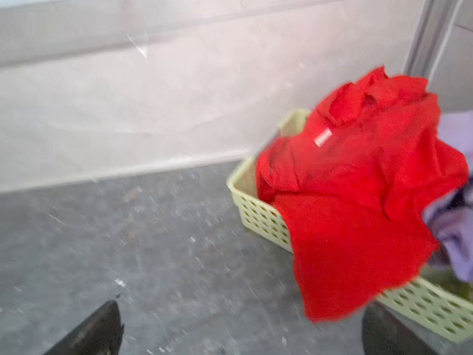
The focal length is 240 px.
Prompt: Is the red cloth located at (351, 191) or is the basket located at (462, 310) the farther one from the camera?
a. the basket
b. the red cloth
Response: b

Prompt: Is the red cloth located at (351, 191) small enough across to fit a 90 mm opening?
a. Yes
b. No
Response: b

